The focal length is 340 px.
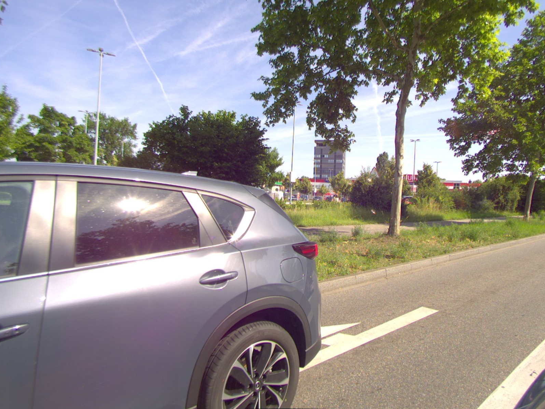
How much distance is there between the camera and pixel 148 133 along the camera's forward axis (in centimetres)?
1417

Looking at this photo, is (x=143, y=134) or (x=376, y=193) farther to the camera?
(x=376, y=193)

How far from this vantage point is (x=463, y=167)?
22668 mm

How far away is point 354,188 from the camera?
24.1 meters

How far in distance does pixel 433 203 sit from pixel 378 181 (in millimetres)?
6828

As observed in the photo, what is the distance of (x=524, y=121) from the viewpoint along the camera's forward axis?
55.2ft

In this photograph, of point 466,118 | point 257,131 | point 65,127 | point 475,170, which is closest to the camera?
point 257,131

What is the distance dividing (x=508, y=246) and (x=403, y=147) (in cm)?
522

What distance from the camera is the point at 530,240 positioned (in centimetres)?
1327

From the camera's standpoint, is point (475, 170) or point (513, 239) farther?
point (475, 170)

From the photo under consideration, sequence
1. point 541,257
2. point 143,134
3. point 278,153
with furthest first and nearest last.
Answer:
1. point 278,153
2. point 143,134
3. point 541,257

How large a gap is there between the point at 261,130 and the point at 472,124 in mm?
13196

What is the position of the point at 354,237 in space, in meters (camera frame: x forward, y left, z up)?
(11.89, -2.91, -1.11)

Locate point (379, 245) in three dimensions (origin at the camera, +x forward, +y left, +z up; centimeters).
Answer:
(975, -312, -114)

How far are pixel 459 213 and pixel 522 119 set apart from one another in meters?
12.7

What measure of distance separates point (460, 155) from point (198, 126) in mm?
18264

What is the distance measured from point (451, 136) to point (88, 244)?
21310mm

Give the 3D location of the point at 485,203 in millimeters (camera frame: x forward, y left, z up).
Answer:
(35018, -22652, 83)

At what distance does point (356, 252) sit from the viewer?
27.9 feet

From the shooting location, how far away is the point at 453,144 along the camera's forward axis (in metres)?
19.8

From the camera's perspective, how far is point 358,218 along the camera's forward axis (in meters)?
20.9

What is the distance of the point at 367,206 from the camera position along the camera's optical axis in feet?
77.1

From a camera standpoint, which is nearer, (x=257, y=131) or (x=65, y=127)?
(x=257, y=131)
